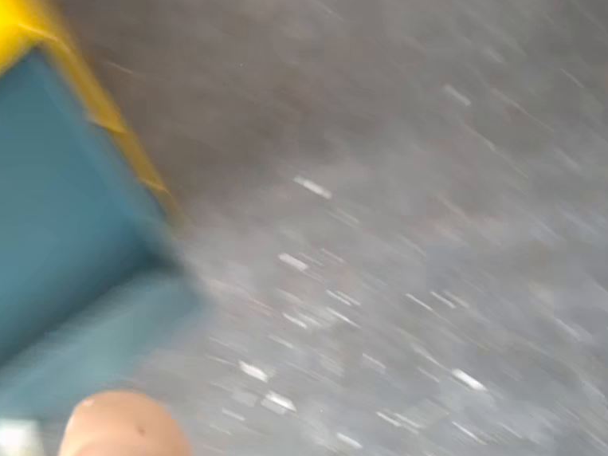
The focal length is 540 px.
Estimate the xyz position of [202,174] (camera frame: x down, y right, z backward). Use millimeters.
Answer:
(-40, -83, -423)

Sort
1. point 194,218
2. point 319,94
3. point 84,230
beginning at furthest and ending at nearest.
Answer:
point 319,94 > point 194,218 > point 84,230

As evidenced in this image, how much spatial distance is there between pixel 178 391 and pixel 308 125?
0.21 m

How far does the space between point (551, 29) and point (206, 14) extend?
25.1 centimetres

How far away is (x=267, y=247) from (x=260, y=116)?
0.333ft

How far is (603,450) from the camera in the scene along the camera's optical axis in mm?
354

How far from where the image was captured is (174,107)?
1.456 feet

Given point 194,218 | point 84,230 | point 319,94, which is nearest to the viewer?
point 84,230

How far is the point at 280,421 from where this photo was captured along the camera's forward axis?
14.26 inches

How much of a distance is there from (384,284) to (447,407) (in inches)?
3.14

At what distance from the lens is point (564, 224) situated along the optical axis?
39.7cm

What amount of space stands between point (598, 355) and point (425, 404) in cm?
9.7

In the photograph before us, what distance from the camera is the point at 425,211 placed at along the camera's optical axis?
0.40m

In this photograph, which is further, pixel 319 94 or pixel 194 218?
pixel 319 94

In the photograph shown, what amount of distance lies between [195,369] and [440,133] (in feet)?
0.76

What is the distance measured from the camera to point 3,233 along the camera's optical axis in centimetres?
24.4

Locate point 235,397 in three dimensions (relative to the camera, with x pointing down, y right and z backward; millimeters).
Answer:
(109, -49, -368)

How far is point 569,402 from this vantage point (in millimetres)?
362

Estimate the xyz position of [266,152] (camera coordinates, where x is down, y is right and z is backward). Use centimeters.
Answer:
(-5.4, -3.3, -42.5)

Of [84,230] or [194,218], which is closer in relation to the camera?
[84,230]

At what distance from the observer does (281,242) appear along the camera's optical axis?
1.318 feet

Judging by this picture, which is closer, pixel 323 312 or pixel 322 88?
pixel 323 312

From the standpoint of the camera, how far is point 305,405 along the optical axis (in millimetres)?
365
